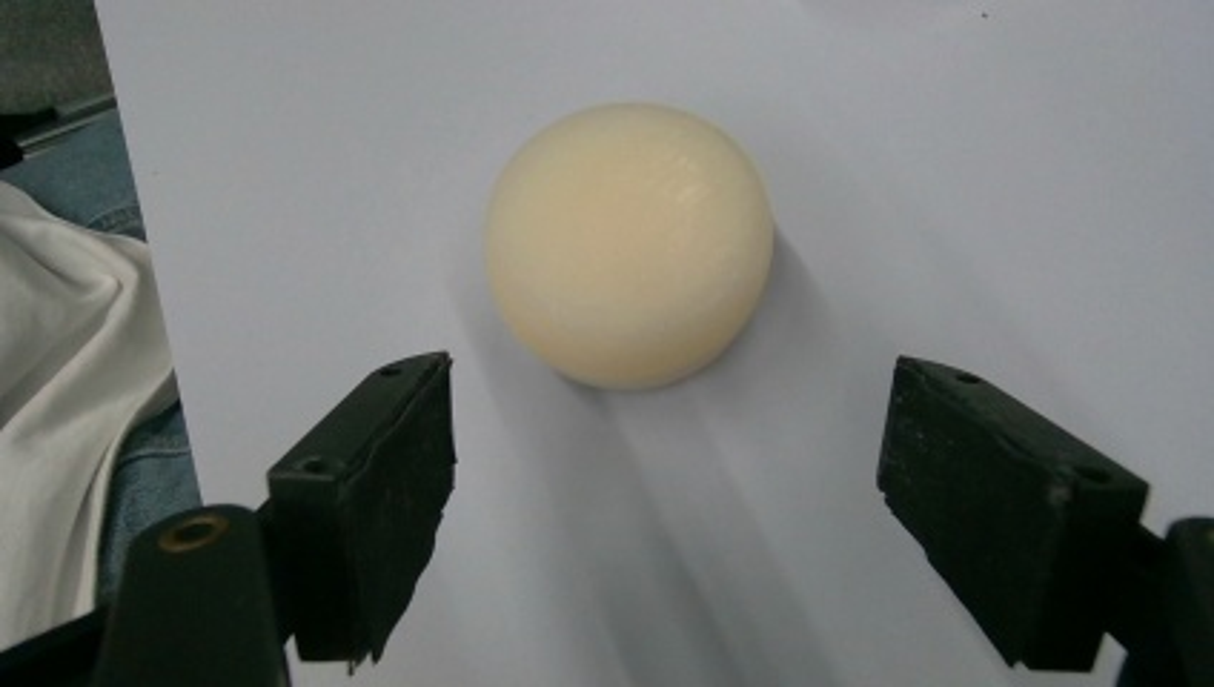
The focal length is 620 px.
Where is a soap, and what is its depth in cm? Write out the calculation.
Pixel: (631, 241)
Edges: (485, 246), (771, 246)
Span in pixels = 771 - 485 = 286 px
Actual span ≈ 6.1 cm
Depth = focal length * actual span / span in pixels = 620 * 6.1 / 286 = 13.2 cm
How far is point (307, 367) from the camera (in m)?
0.16
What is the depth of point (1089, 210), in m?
0.16
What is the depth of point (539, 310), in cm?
12.8
